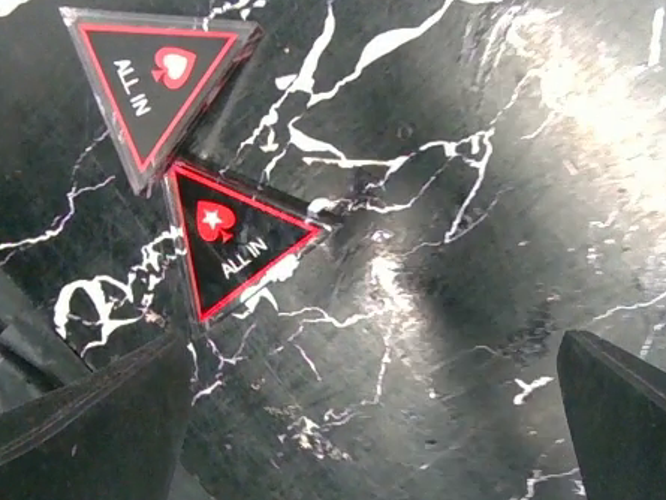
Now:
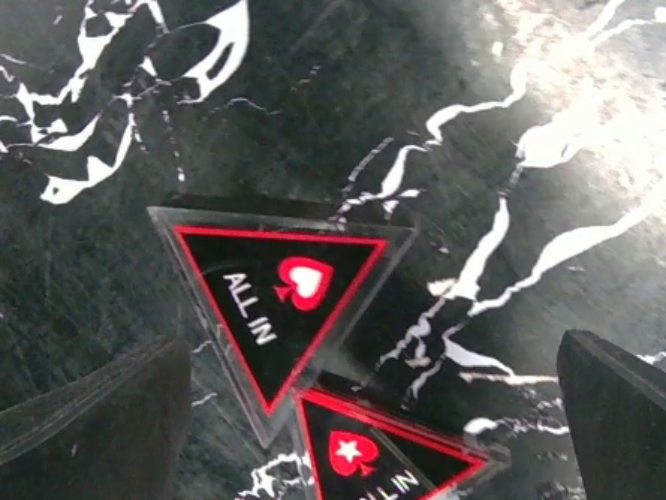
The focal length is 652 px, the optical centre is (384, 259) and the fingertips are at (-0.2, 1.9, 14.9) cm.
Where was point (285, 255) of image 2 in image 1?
[160, 46]
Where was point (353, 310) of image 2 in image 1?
[221, 103]
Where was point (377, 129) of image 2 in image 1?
out of view
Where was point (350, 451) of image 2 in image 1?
[213, 219]
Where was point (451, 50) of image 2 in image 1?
out of view
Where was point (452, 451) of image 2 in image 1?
[295, 220]
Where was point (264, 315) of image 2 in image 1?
[142, 92]
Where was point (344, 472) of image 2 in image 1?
[209, 238]
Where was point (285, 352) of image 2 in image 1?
[157, 123]
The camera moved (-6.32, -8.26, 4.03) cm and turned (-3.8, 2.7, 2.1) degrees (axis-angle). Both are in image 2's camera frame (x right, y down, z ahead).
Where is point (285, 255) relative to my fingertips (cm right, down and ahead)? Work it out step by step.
Same point in image 1: (160, 46)
Lens distortion: small
Without the rotation = (160, 46) rotated by (3.8, -2.7, -2.1) degrees = (110, 2)
Parallax in y = 2 - 255 = -253 px
Pixels from centre = 2 - 259 = -257 px
Depth = (focal length * move down - pixels from centre * move ahead) / parallax = (652 * (-8.26) - (-257) * 4.03) / (-253) = (-5385.52 - (-1035.71)) / (-253) = -4349.81 / (-253) = 17.2 cm
Right of the camera = (x - centre x) * depth / focal length = (285 - 384) * 17.2 / 652 = -2.6 cm
Down from the camera = (y - centre y) * depth / focal length = (255 - 259) * 17.2 / 652 = -0.1 cm
Offset = (right, down, depth) - fingertips = (-2.6, -0.1, 17.2) - (-0.2, 1.9, 14.9) = (-2.4, -2.0, 2.3) cm
Between the fingers? no
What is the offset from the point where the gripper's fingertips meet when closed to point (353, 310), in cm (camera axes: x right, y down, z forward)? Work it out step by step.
Same point in image 1: (221, 103)
Lens distortion: small
Without the rotation = (221, 103) rotated by (3.8, -2.7, -2.1) degrees = (178, 61)
Parallax in y = 61 - 310 = -249 px
Pixels from centre = 61 - 259 = -198 px
Depth = (focal length * move down - pixels from centre * move ahead) / parallax = (652 * (-8.26) - (-198) * 4.03) / (-249) = (-5385.52 - (-797.94)) / (-249) = -4587.58 / (-249) = 18.4 cm
Right of the camera = (x - centre x) * depth / focal length = (353 - 384) * 18.4 / 652 = -0.9 cm
Down from the camera = (y - centre y) * depth / focal length = (310 - 259) * 18.4 / 652 = 1.4 cm
Offset = (right, down, depth) - fingertips = (-0.9, 1.4, 18.4) - (-0.2, 1.9, 14.9) = (-0.7, -0.5, 3.5) cm
Between the fingers? no
